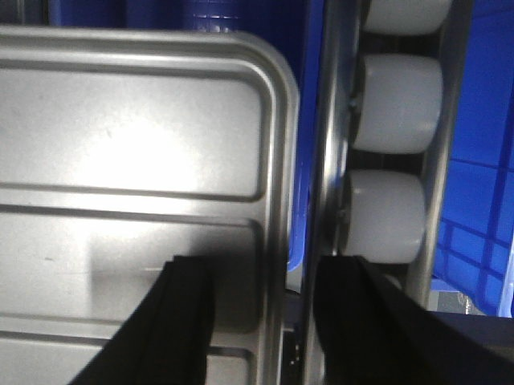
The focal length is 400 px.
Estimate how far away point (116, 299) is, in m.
0.13
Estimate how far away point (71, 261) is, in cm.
12.8
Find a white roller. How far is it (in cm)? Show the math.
Position in the image: (402, 99)
Edge pixels: (393, 152), (405, 55)
Apparent size = √((405 − 393)² + (152 − 55)²) = 98 px
True size ≈ 3.0 cm
Depth = focal length × true size ÷ apparent size = 400 × 3.0 ÷ 98 = 12.2 cm
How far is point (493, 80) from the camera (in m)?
0.36
